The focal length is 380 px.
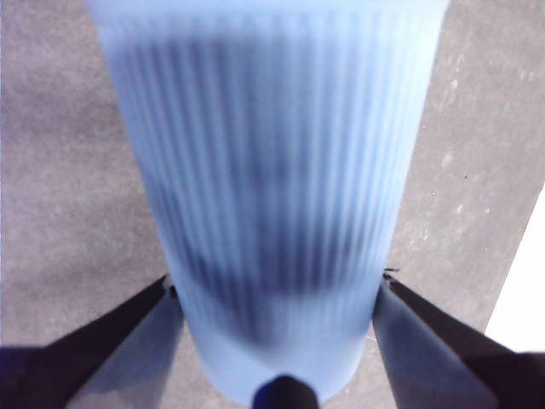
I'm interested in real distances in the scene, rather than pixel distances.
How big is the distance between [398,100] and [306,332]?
0.186 ft

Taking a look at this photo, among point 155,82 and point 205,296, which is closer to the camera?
point 155,82

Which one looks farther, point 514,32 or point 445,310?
point 445,310

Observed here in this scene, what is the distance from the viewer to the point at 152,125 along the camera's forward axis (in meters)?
0.066

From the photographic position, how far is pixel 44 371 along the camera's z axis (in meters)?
0.057

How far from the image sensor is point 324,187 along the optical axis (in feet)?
0.224

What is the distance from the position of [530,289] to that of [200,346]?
2.123 ft

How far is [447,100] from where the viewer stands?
13.20 inches

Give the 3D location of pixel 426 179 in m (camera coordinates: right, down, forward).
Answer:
(0.139, -0.023, 0.364)

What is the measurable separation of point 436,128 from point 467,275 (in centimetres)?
29.7

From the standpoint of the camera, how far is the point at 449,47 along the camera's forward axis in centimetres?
30.7

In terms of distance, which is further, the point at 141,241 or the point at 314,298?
the point at 141,241

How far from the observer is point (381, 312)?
0.368 ft

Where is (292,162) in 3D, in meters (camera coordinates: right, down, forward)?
(0.002, -0.007, 0.064)

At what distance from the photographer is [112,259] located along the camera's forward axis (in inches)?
7.48

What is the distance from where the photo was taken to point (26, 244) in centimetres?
16.2
